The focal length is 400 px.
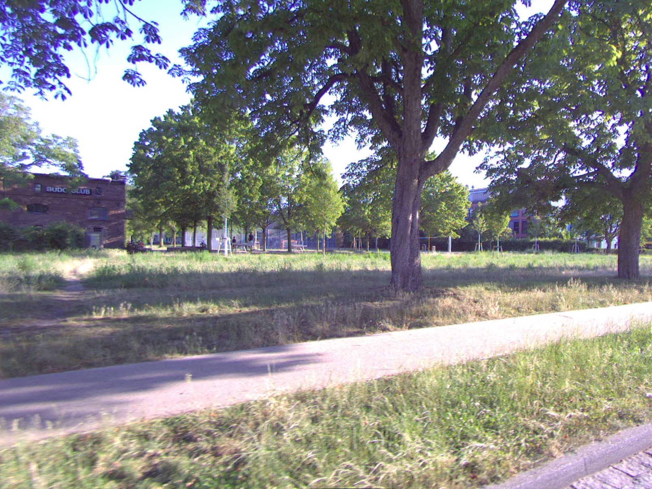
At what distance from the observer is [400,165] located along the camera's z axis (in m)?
8.87

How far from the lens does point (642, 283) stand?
11992 millimetres

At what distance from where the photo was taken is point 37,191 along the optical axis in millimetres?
37895

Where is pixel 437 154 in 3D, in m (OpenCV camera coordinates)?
(2.53, -1.95, 8.89)

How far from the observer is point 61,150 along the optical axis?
111ft

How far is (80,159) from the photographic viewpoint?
117 feet

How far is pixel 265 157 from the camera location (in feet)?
40.1

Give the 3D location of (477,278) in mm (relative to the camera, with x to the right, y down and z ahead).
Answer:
(4679, 1022, 12029)

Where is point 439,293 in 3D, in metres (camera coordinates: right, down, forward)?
(2.45, 1.02, 8.52)

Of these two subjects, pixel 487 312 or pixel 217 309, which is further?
pixel 487 312

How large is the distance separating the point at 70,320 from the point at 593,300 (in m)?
10.8

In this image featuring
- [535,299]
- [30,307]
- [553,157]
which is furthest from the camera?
[553,157]

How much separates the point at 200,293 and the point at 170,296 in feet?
1.94

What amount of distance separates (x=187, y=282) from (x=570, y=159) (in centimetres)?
1343

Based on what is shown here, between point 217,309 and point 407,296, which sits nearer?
point 217,309

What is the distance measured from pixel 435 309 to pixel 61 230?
26.5 metres

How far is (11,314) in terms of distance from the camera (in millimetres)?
6628

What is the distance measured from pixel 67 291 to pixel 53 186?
3490 centimetres

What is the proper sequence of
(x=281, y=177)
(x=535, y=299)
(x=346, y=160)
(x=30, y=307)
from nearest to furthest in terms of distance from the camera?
(x=30, y=307) < (x=535, y=299) < (x=346, y=160) < (x=281, y=177)

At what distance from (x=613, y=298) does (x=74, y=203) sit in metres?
42.8

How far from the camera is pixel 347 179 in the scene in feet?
45.3

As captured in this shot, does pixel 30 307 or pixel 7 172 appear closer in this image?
pixel 30 307

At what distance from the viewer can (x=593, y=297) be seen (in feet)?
31.4
